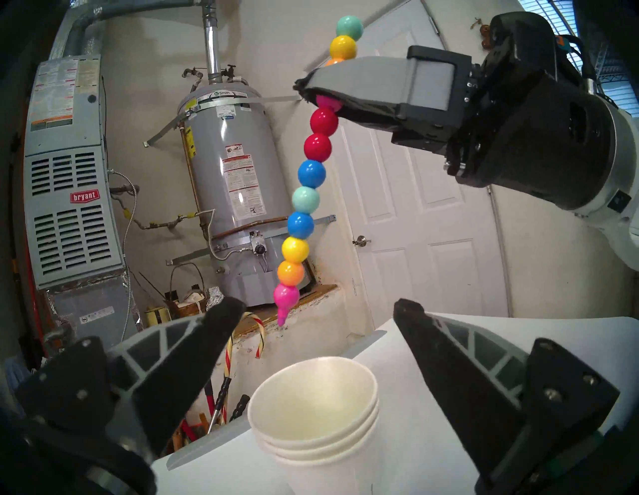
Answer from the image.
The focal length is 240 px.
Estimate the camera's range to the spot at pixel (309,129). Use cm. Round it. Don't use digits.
one hundred fifty-nine centimetres
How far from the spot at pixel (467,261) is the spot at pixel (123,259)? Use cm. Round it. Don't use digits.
one hundred fifty-three centimetres
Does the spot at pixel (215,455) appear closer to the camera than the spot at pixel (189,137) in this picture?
yes
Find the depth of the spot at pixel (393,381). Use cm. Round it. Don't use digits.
thirty-three centimetres
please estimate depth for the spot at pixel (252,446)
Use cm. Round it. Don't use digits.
twenty-five centimetres
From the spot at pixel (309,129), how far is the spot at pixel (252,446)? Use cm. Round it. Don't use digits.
one hundred sixty-nine centimetres
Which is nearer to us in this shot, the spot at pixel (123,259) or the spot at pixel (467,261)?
the spot at pixel (123,259)
